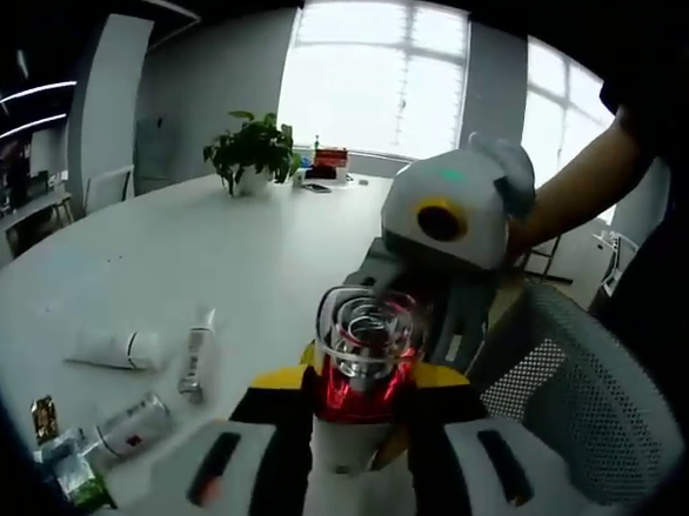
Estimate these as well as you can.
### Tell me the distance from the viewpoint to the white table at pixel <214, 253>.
The white table at pixel <214, 253> appears at a camera distance of 45.4 centimeters.

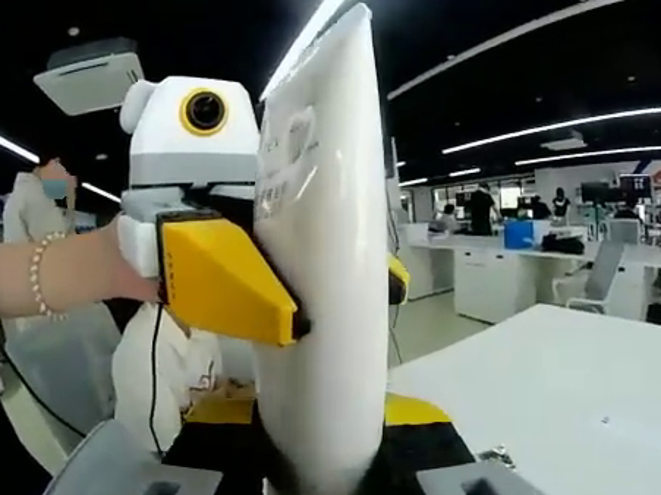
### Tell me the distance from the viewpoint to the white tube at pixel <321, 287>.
The white tube at pixel <321, 287> appears at a camera distance of 6.2 centimeters.

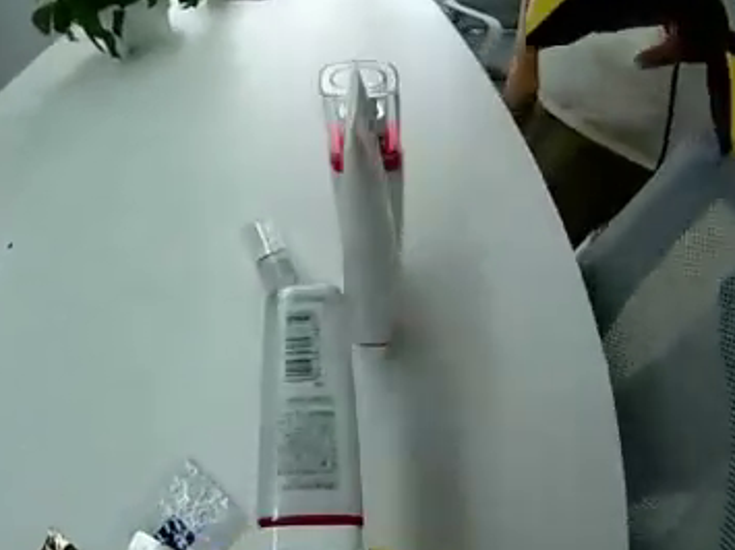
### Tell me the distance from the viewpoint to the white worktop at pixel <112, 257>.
The white worktop at pixel <112, 257> appears at a camera distance of 37.0 centimeters.

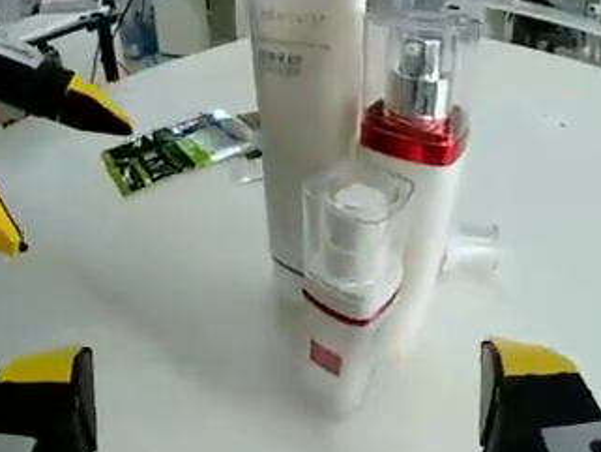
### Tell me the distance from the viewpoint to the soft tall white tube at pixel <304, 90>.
The soft tall white tube at pixel <304, 90> appears at a camera distance of 15.4 centimeters.

